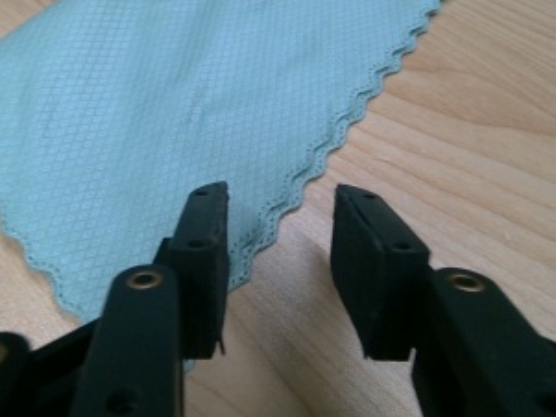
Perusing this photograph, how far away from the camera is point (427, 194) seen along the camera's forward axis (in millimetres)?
128

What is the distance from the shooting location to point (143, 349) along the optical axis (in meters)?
0.053

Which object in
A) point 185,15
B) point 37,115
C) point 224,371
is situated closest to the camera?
point 224,371

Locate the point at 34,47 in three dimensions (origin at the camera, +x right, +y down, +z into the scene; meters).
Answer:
(-0.088, -0.058, 0.137)

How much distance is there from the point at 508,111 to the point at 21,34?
7.04 inches

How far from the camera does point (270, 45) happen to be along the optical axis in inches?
5.99

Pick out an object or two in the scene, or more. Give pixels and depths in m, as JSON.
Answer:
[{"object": "cloth", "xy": [163, 95], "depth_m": 0.138}]

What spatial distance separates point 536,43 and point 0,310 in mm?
208

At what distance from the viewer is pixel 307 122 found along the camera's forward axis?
0.451 feet

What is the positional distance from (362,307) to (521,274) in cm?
6.5

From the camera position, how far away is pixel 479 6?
0.570 feet

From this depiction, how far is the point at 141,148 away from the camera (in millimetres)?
128

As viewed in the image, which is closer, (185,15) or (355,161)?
(355,161)

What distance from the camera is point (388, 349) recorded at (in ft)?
0.248

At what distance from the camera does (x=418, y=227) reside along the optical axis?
0.122 meters

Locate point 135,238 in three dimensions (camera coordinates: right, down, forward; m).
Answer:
(-0.041, 0.009, 0.114)

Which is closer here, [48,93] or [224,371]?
[224,371]
